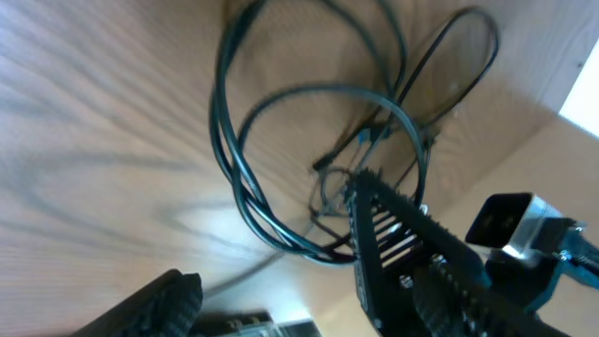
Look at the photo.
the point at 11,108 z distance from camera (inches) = 6
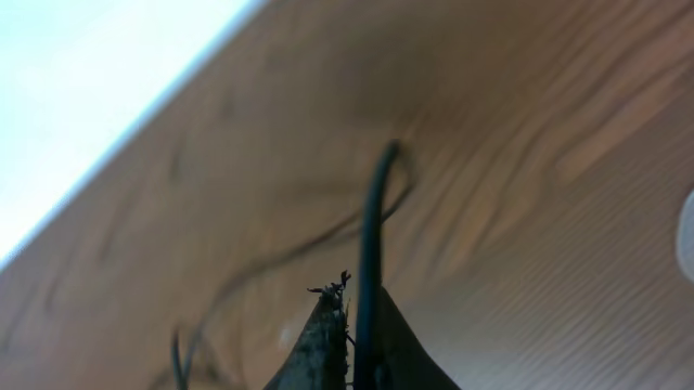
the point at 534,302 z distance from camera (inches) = 10
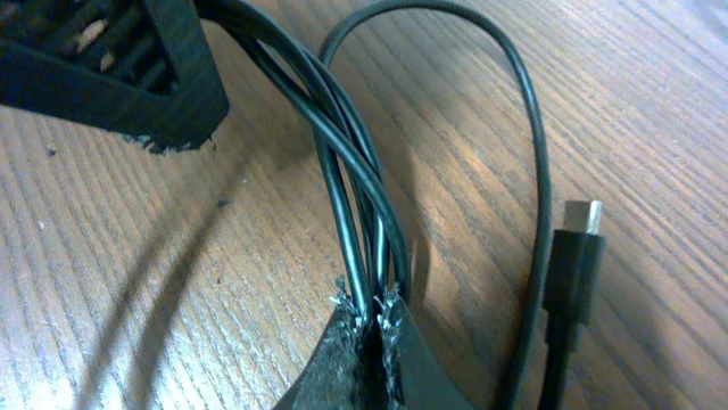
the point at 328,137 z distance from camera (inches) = 4
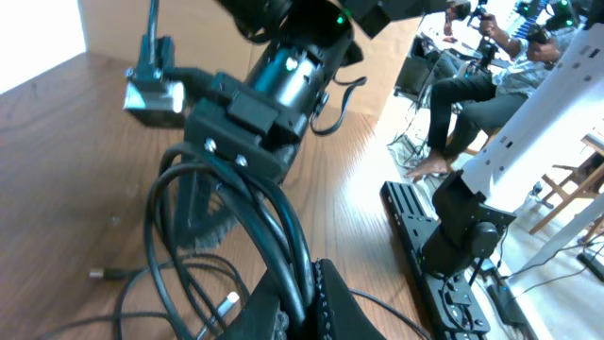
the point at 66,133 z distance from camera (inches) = 21
